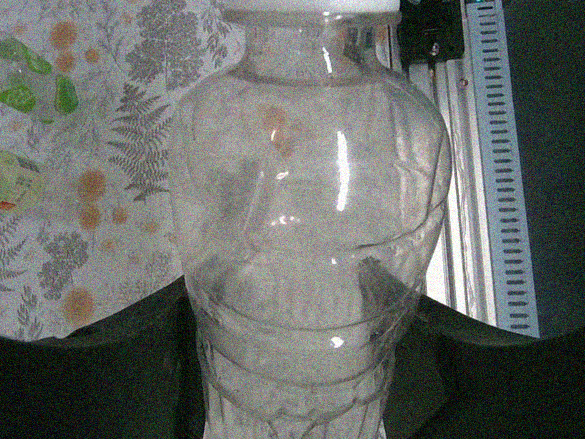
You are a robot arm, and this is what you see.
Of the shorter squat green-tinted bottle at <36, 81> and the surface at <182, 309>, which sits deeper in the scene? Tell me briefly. Looks like the shorter squat green-tinted bottle at <36, 81>.
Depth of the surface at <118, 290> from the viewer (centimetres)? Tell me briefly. Approximately 42.2 cm.
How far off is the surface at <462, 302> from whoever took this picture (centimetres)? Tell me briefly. Around 37.9 cm.
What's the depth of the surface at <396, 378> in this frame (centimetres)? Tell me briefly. Looks like 9.4 cm.
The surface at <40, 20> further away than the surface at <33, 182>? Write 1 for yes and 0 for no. 1
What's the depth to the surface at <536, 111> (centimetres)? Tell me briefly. 39.7 cm from the camera.
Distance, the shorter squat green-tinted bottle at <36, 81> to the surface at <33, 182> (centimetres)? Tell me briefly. 11.0 cm or so.
